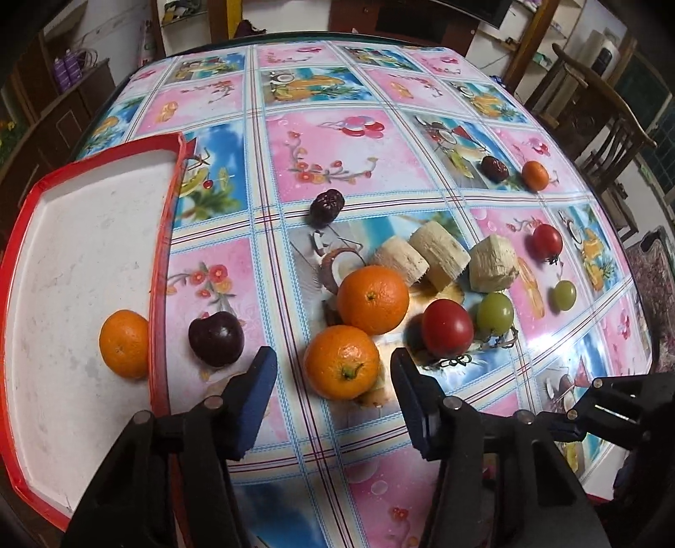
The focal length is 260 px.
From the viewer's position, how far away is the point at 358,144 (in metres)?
0.200

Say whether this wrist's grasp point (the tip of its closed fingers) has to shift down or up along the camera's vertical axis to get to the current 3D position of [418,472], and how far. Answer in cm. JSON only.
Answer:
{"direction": "down", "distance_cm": 6.9}

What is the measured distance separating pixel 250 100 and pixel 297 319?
24.2cm

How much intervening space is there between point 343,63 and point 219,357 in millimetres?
414

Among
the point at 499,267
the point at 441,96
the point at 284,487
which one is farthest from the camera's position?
the point at 441,96

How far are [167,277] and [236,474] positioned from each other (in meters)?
0.121

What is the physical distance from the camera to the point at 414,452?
0.117 meters

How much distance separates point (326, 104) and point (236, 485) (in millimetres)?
320

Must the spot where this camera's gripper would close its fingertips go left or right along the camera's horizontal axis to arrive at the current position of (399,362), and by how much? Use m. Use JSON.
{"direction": "right", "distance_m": 0.027}

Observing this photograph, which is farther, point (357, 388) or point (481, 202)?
point (481, 202)

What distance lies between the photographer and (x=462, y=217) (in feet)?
0.597

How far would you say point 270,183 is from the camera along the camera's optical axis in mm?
172

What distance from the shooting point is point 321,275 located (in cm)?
15.0

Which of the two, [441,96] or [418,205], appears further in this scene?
[441,96]

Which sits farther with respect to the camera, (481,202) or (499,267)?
(481,202)

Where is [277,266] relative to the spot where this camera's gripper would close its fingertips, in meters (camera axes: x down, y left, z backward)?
(-0.046, 0.033, -0.018)

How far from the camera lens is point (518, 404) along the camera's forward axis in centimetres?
13.1

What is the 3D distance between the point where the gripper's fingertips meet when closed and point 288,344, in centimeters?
2.5

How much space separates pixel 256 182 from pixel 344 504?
0.212 metres

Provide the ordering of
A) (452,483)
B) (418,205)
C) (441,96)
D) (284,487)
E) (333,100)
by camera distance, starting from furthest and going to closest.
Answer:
(441,96), (333,100), (418,205), (284,487), (452,483)

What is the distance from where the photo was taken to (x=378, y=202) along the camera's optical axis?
176 millimetres

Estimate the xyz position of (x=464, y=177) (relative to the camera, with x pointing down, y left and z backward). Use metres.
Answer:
(-0.099, -0.119, -0.202)

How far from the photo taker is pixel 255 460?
107mm

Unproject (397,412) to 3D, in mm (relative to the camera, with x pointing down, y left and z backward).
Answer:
(68, -33, -125)

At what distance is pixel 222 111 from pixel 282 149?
0.104 metres

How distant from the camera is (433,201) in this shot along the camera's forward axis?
0.604ft

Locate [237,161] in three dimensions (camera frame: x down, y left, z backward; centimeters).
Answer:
(-9.8, 7.7, -17.9)
